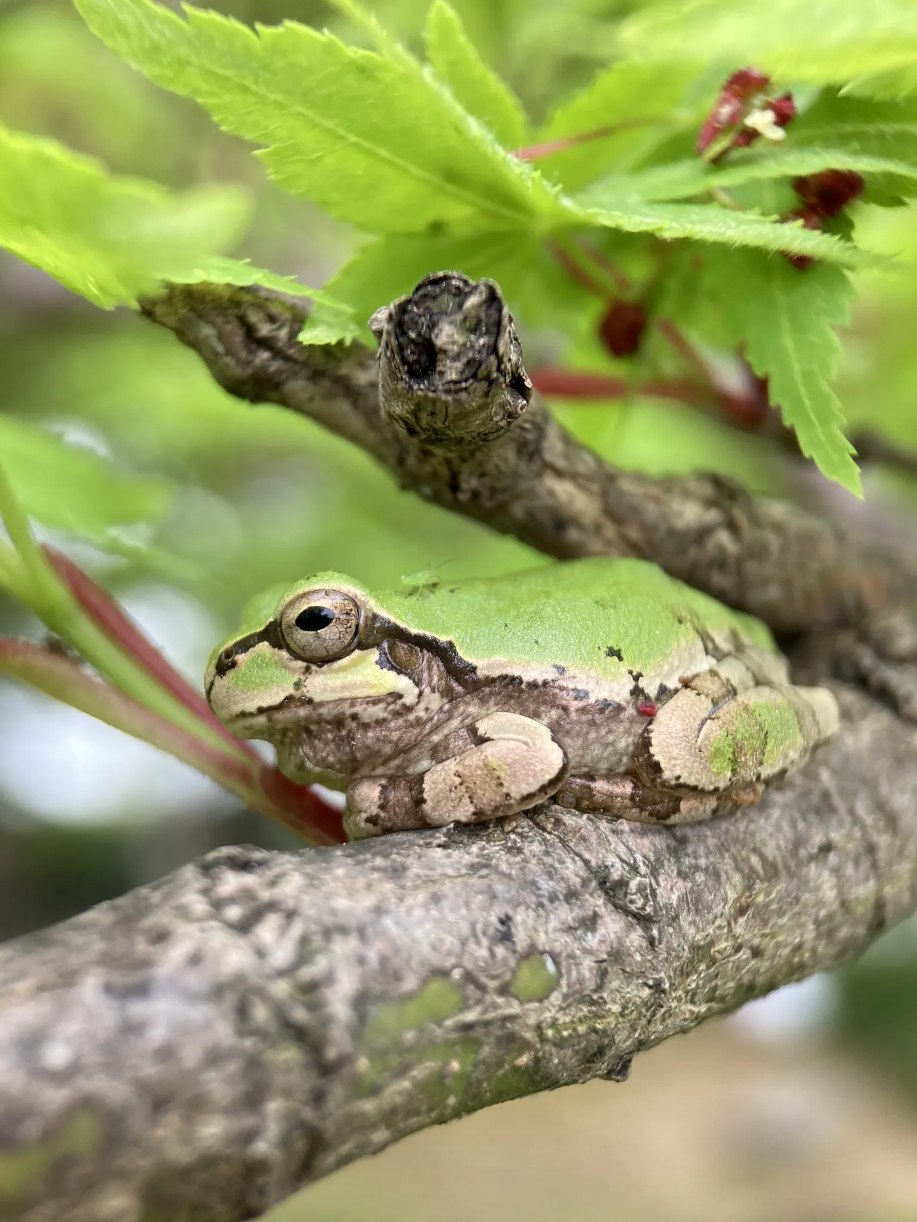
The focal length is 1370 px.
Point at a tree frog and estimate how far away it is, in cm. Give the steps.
Pixel: (519, 694)
Edge pixels: (206, 679), (836, 709)
Apparent span = sqrt((836 - 206)^2 + (709 - 679)^2) = 631 px
Real span: about 3.4 cm
Depth = focal length * real span / apparent span = 1370 * 3.4 / 631 = 7.4 cm
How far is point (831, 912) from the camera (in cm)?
7.3
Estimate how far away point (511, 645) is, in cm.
7.3
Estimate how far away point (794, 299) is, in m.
0.064
